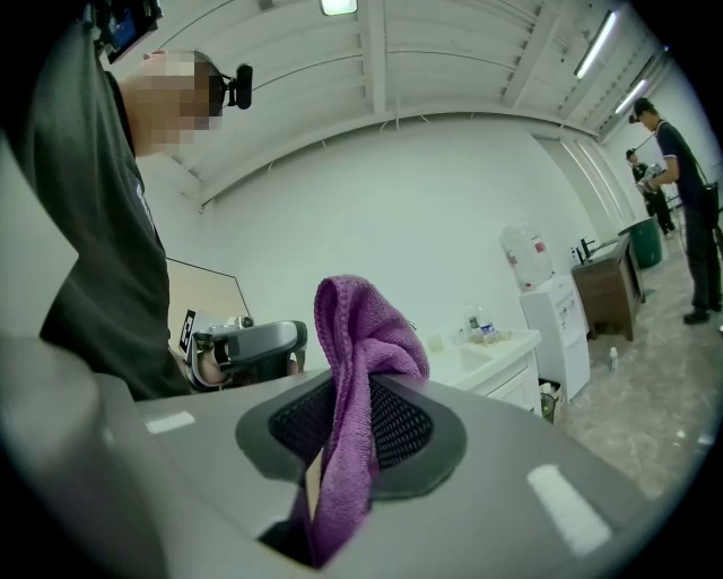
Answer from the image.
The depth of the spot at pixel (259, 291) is 120.0cm.
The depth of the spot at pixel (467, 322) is 95.0cm.
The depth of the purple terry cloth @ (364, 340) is 9.4cm.
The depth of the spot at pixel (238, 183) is 142.6cm.
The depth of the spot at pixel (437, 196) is 119.6cm.
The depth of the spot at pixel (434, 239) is 114.1cm.
